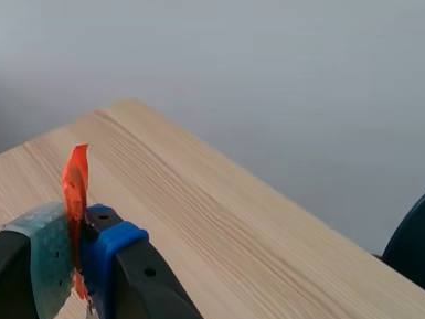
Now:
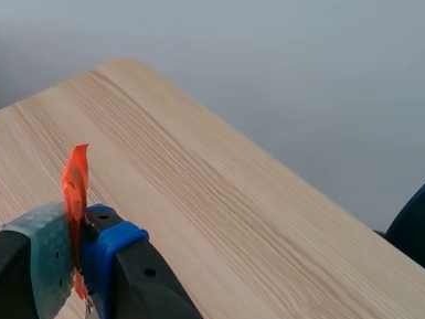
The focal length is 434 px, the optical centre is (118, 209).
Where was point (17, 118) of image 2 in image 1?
[25, 156]
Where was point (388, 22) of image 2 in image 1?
[374, 59]
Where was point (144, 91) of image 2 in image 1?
[145, 128]
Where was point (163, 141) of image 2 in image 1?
[164, 174]
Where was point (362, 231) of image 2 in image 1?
[355, 251]
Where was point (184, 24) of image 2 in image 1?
[183, 68]
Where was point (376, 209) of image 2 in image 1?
[381, 239]
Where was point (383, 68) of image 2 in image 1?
[375, 102]
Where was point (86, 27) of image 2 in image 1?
[91, 73]
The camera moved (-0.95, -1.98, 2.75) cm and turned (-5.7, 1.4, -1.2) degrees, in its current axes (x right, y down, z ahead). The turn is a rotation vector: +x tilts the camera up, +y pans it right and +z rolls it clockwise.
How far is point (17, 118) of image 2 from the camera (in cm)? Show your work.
Same point in image 1: (25, 156)
Lens distortion: small
Corrected for the turn = (25, 156) rotated by (5.7, -1.4, 1.2) degrees = (14, 109)
Shift in y = 109 − 118 = -9 px, too small to triangulate
Estimated depth ≈ 68.7 cm
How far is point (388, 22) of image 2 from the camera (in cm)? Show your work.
Same point in image 1: (374, 59)
Lens distortion: too large to triangulate
Estimated depth ≈ 79.8 cm
